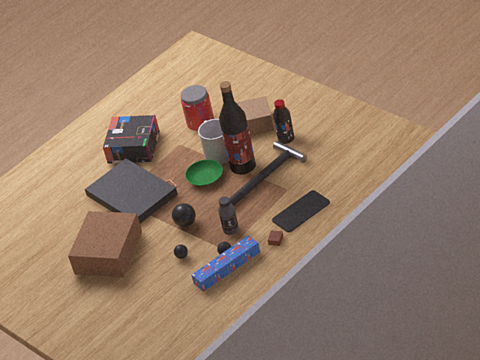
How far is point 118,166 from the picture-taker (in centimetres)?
399.1

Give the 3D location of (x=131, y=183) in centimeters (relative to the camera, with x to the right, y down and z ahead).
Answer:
(-31.2, 1.0, 392.3)

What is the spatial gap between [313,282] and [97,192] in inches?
33.70

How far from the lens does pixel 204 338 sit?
3469 millimetres

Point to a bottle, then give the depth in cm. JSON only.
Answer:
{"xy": [235, 133], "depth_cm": 381.2}

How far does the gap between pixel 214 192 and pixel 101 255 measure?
40.8 cm

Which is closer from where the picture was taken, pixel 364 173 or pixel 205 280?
pixel 205 280

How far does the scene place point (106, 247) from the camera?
12.055 ft

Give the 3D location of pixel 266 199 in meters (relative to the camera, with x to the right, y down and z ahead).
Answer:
(0.075, 0.054, 3.819)

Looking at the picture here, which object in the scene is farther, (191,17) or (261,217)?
(191,17)

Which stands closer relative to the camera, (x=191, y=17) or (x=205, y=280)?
(x=205, y=280)

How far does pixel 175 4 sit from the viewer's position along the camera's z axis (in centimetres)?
623.3

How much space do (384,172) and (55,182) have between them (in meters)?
0.97

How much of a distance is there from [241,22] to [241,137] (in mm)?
2289

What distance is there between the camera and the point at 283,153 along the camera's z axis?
12.839ft

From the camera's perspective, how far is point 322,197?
3773 millimetres

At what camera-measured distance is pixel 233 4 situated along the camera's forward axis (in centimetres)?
616.0

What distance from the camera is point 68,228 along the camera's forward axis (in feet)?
12.69
